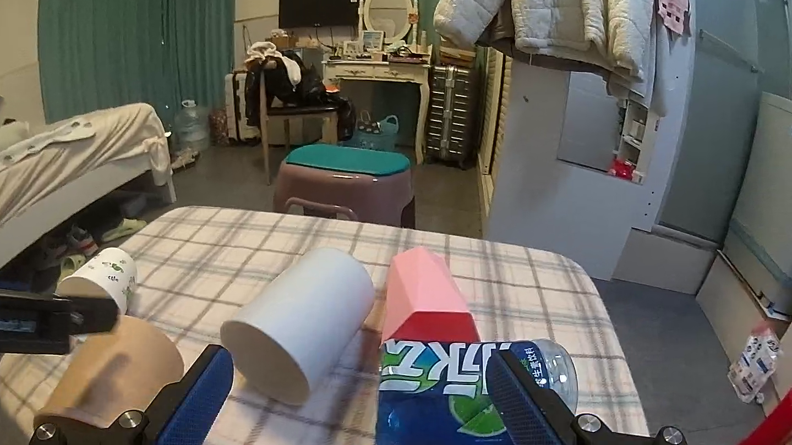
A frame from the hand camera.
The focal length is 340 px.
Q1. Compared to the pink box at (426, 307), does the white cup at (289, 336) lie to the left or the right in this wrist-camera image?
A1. left

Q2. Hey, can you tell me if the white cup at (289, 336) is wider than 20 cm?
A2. nope

